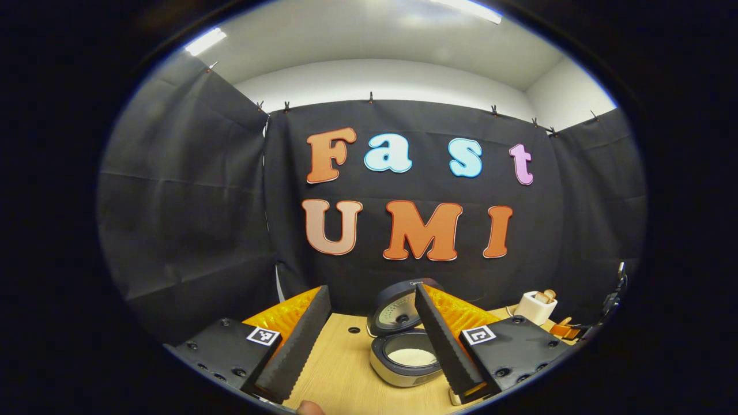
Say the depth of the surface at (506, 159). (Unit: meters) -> 0.793 m
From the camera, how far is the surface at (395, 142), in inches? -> 34.4 in
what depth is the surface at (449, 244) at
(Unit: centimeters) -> 81.8 cm
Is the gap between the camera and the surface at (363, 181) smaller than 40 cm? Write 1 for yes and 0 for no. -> 0
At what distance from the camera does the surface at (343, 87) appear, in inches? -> 35.9 in
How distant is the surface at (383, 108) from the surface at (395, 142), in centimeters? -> 27.1 cm
